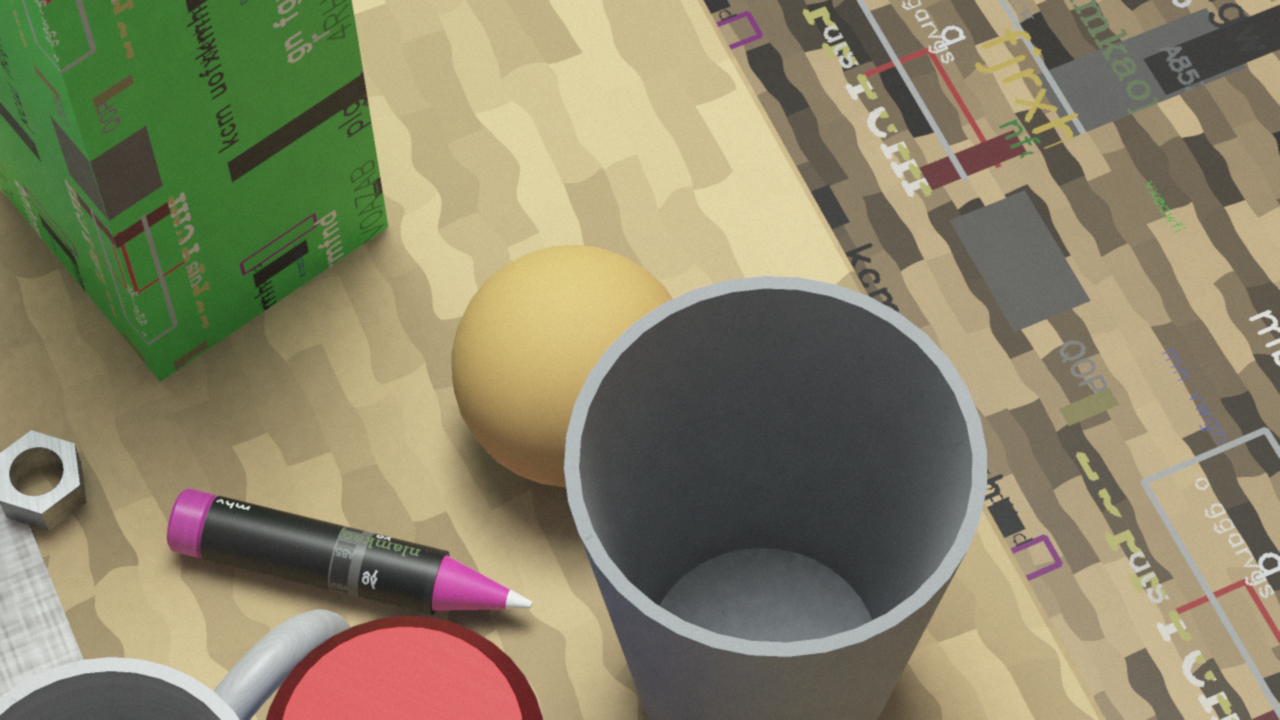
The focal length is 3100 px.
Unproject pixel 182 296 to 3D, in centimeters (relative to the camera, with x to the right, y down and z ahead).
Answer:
(-10.8, -1.5, 73.3)

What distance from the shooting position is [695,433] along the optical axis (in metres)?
0.68

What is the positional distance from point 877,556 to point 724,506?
0.122ft

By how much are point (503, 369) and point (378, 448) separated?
6.0cm

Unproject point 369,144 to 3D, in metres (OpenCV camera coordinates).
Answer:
(-0.064, -0.051, 0.740)

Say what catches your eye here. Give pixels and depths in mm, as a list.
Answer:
- cup [773,497]: 712 mm
- marker [330,556]: 719 mm

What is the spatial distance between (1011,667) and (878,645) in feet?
0.36

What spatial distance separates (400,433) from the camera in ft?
2.46

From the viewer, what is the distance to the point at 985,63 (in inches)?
66.99

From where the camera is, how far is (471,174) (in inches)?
30.87

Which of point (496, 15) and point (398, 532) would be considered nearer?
point (398, 532)

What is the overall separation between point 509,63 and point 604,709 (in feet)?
0.59

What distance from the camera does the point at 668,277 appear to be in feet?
2.52

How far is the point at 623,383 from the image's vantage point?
647 millimetres

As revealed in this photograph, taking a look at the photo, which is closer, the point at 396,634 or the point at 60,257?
the point at 396,634

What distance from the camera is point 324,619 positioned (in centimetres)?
66.1

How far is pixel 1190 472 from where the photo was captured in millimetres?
1584
